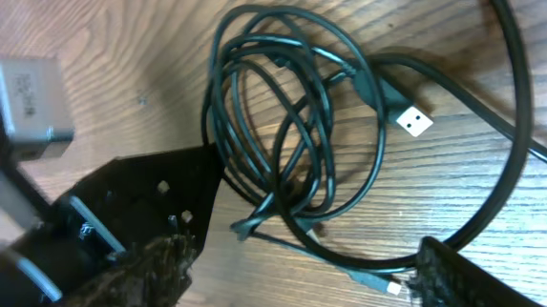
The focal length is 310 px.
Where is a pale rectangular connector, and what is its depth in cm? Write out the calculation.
Location: (414, 120)
Edge pixels: (404, 111), (424, 130)
Size in pixels = √((424 - 404)² + (130 - 111)²) = 28 px
Actual size ≈ 1.4 cm
Distance from the camera = focal length · actual size / size in pixels = 310 · 1.4 / 28 = 15.5 cm
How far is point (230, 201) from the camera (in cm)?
24.7
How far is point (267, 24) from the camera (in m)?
0.174
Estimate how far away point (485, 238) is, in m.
0.154
